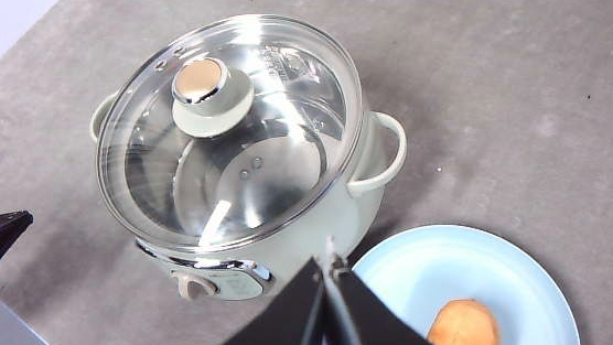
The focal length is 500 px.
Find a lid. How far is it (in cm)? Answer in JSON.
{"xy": [230, 95], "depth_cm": 39.0}
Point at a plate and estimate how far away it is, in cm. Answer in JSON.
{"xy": [423, 267], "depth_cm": 45.8}
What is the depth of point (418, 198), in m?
0.501
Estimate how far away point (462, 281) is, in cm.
44.7
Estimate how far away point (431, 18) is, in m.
0.615
